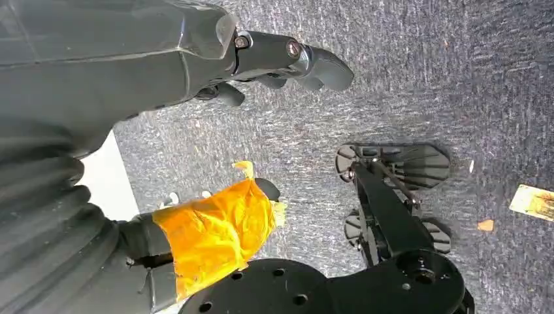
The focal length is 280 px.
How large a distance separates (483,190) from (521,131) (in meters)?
0.13

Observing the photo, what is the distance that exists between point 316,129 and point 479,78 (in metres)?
0.35

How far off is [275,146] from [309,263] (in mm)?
385

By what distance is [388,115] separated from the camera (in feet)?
1.97

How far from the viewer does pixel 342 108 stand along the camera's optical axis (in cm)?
65.3

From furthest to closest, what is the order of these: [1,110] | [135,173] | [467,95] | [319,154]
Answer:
1. [135,173]
2. [319,154]
3. [467,95]
4. [1,110]

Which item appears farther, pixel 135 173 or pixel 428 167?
pixel 135 173

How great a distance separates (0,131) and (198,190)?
3.075 feet

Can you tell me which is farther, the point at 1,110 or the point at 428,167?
the point at 428,167

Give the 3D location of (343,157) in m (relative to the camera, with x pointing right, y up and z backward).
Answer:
(0.149, 0.003, -0.673)

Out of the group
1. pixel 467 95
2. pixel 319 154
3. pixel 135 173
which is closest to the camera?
pixel 467 95

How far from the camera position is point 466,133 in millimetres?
533

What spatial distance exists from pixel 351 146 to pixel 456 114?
0.22 m

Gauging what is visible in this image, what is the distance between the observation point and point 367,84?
23.78 inches

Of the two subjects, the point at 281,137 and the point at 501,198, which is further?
the point at 281,137

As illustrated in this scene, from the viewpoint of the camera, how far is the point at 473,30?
0.47 meters

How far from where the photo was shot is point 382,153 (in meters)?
0.62

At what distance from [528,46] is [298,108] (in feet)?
1.47

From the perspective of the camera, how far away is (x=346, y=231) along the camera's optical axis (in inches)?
29.16

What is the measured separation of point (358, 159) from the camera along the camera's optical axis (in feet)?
2.13

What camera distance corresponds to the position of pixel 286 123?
74.7 cm

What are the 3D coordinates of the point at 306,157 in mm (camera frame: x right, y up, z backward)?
(66, 3, -746)

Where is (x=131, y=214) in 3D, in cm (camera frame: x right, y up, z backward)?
(-70.2, -26.3, -129.9)
